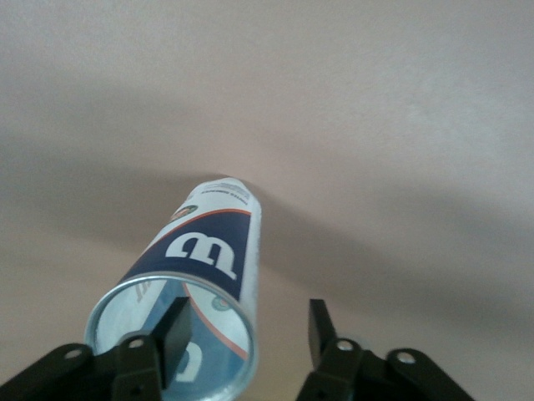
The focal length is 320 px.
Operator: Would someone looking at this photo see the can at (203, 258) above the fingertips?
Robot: Yes.
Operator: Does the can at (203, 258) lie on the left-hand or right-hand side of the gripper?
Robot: Left.
